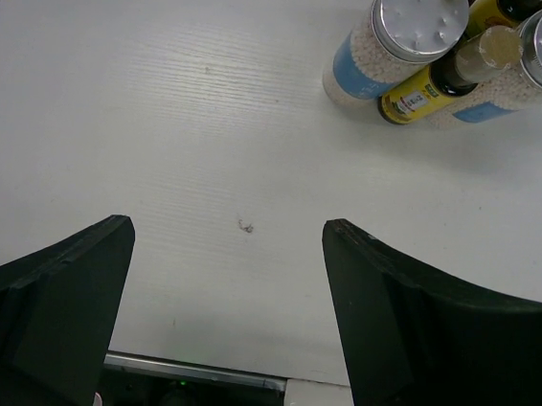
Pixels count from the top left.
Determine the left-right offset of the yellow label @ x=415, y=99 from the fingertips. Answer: right 14.5 cm
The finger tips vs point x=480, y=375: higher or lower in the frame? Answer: higher
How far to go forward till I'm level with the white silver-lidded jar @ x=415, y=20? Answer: approx. 13.5 cm
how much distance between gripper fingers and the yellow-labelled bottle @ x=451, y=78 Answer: approx. 20.4 cm
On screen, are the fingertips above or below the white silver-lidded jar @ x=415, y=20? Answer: below
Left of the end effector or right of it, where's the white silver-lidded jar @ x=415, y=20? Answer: right
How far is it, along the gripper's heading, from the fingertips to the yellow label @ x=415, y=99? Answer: approx. 16.0 cm
